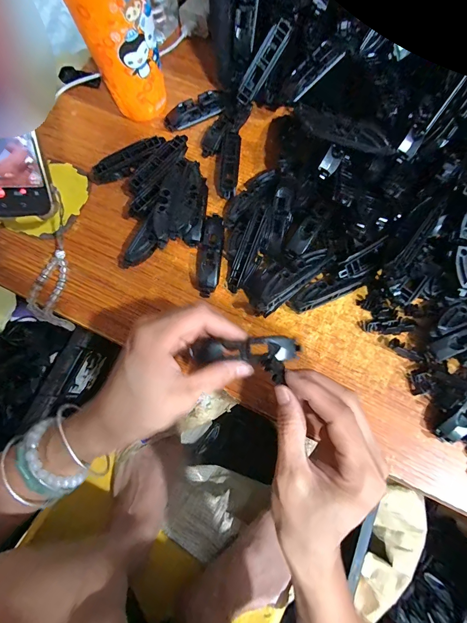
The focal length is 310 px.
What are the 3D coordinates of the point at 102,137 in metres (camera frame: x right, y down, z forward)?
(-0.149, -0.198, 0.352)

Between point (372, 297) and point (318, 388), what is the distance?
0.135m

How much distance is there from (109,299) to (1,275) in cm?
11.8

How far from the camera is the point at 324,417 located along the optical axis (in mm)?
188

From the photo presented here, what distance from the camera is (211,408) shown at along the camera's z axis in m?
0.508

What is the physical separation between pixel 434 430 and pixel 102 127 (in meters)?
0.448

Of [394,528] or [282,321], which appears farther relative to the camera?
[394,528]

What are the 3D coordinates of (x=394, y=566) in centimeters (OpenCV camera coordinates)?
(28.3, 44.7, 54.4)

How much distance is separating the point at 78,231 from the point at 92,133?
0.124m

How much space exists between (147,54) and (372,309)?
12.64 inches

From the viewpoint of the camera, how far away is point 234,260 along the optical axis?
289 millimetres

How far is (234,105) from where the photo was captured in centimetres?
33.5

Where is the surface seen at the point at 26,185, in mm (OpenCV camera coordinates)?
(-173, -105, 258)

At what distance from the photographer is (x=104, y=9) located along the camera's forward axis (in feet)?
0.820

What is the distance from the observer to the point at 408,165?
27.0 centimetres

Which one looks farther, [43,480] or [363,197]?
[363,197]

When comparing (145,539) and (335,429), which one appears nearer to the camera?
(335,429)

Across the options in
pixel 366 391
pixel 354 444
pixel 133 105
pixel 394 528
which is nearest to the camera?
pixel 354 444

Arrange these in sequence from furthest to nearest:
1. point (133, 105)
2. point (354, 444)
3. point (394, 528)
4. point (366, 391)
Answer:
1. point (394, 528)
2. point (133, 105)
3. point (366, 391)
4. point (354, 444)

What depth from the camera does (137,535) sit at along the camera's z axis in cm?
35.5

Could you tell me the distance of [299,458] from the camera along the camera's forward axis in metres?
0.191

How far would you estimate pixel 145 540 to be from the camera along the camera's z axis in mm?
359

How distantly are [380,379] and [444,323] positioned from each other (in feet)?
0.230
